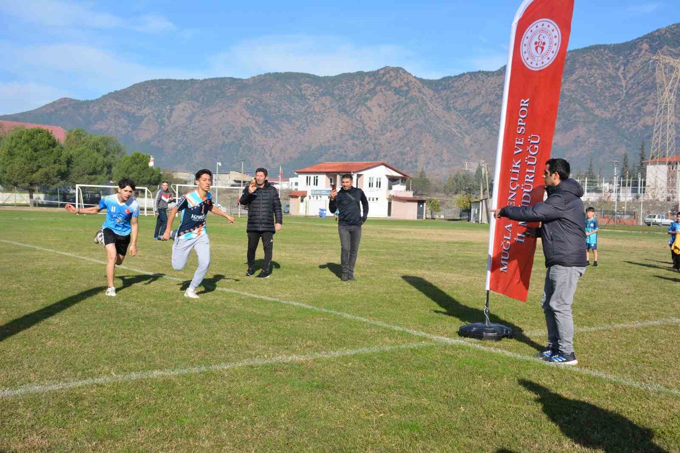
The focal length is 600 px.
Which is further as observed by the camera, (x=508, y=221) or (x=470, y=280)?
(x=470, y=280)

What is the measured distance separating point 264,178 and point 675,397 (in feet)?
29.7

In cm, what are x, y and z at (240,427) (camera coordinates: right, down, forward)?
(-70, 142, 420)

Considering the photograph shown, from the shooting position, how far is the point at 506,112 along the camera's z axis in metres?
7.56

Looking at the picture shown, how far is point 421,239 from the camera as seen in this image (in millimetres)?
28703

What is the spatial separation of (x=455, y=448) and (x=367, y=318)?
440 centimetres

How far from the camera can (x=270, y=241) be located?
41.5ft

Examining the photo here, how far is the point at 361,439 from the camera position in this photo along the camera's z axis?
404 centimetres

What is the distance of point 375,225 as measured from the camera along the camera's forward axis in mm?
47969

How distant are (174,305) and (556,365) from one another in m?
5.51

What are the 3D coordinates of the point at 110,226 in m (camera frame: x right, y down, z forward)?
(-3.80, 0.00, 9.84)

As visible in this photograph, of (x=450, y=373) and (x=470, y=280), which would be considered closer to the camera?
(x=450, y=373)

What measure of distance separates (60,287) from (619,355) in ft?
28.5

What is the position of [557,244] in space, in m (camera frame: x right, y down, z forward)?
(2.37, 0.20, 6.48)

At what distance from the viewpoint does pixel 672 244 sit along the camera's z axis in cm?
1666

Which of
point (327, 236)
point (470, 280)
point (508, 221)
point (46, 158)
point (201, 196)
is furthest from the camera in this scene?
point (46, 158)

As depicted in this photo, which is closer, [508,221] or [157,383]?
[157,383]

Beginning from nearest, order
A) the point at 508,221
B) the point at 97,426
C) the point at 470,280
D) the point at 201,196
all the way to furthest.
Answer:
the point at 97,426 → the point at 508,221 → the point at 201,196 → the point at 470,280

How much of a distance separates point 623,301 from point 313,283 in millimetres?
5754

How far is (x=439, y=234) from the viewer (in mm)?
35594

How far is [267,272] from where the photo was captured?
1248 centimetres

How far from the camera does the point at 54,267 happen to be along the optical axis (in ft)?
42.4

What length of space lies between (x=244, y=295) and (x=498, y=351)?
4.86 meters
